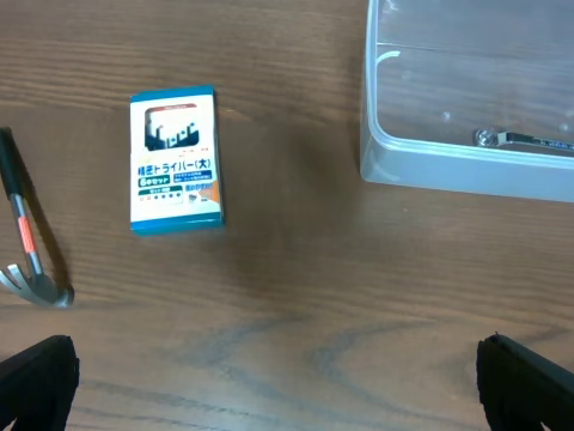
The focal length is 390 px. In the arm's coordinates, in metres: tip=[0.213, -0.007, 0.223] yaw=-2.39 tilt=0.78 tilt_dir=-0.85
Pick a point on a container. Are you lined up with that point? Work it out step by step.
Container: pixel (517, 102)
Where the gripper would land if lowered vertically: (278, 348)
Gap right in the picture: about 0.240 m
Gap up in the picture: about 0.239 m
Picture right, in the arm's axes = (cos(yaw), sin(yaw)) = (cos(-2.39), sin(-2.39)) = (-0.731, -0.683)
Picture up, in the arm's axes = (-sin(yaw), cos(yaw)) = (0.683, -0.731)
Move = gap right * picture right + gap up * picture up = 0.240 * (-0.731, -0.683) + 0.239 * (0.683, -0.731) = (-0.012, -0.339) m
Target = tip + move = (0.213, -0.007) + (-0.012, -0.339) = (0.201, -0.346) m
Length of the move = sqrt((-0.012)^2 + (-0.339)^2) = 0.339 m
Lined up (within 0.02 m)? 0.339 >= 0.02, so no
